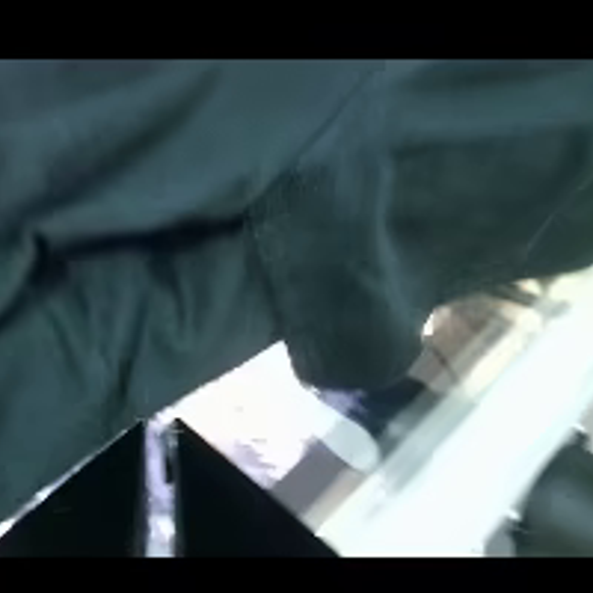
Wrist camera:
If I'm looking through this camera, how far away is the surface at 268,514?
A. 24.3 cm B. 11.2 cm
B
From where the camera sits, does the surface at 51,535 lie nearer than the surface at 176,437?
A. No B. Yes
B
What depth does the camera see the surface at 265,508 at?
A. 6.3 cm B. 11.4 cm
B
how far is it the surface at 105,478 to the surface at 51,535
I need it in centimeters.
2.3 cm.
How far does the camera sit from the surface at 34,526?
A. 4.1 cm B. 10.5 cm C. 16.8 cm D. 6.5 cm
B
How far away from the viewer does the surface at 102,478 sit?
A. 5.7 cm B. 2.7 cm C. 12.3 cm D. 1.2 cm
C
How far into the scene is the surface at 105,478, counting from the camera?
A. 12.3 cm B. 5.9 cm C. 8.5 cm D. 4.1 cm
A
